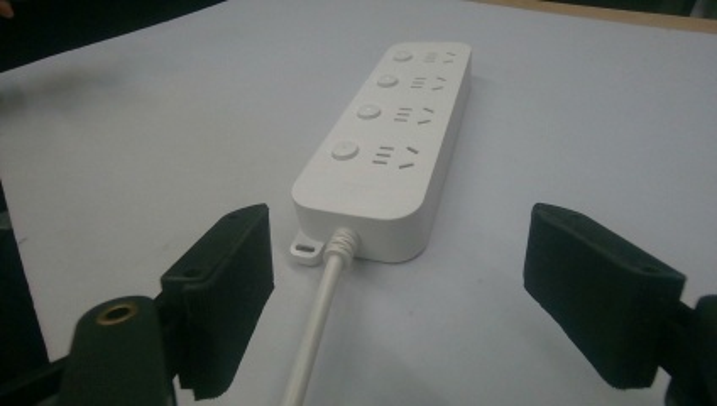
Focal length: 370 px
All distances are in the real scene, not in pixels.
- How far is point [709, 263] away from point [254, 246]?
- 7.8 in
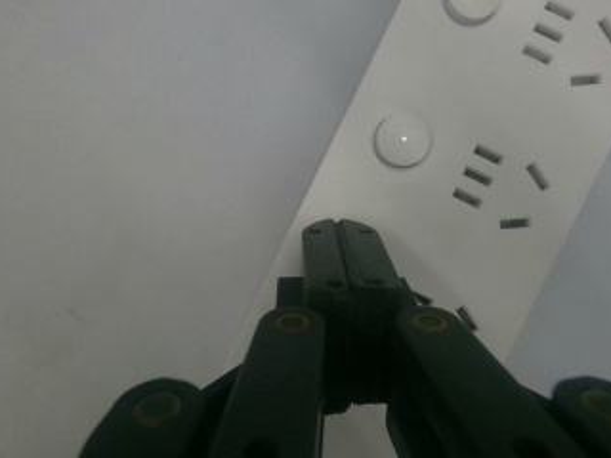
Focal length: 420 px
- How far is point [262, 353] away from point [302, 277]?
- 1.1 in
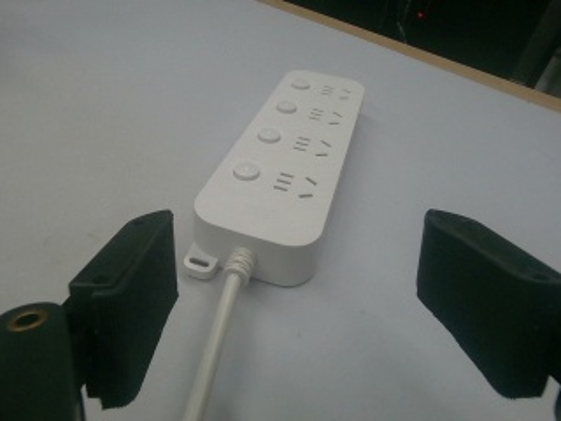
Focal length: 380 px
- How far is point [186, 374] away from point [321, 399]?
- 2.3 in
